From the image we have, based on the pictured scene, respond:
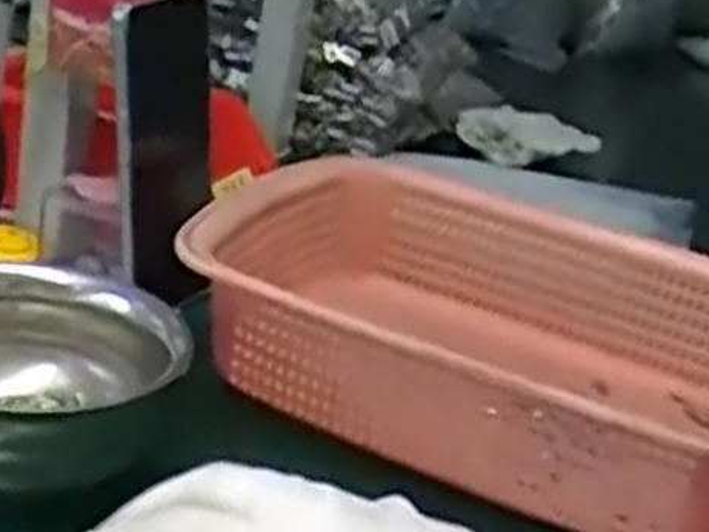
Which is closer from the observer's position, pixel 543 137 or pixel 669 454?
pixel 669 454

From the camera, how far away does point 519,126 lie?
1049 mm

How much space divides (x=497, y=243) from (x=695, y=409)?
0.449 ft

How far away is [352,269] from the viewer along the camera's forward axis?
71.0 cm

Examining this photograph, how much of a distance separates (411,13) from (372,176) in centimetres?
28.7

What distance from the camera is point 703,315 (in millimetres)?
650

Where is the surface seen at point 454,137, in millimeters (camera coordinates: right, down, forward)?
(85, -110, 1057)

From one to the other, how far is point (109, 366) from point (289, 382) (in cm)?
8.3

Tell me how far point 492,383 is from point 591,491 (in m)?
0.063

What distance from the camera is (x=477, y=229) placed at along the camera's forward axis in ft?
2.262

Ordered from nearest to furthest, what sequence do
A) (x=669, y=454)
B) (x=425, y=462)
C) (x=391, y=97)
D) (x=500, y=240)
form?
(x=669, y=454) < (x=425, y=462) < (x=500, y=240) < (x=391, y=97)

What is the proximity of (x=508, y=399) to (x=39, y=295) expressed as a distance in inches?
7.79

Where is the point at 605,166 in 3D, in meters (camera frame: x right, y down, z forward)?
(0.299, -0.118, 1.490)

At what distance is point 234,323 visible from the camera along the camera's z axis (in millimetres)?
546

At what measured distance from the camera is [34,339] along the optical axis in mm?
507

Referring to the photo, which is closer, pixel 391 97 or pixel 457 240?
pixel 457 240

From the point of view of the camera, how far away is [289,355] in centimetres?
53.5

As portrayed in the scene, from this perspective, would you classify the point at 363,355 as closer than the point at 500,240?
Yes

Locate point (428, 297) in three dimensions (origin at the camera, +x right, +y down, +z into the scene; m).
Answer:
(0.042, 0.018, 0.704)

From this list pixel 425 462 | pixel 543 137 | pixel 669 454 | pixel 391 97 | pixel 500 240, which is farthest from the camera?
pixel 543 137

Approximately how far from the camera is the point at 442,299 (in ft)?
2.301

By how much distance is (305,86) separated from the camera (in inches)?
37.37

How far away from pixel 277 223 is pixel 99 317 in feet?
0.537
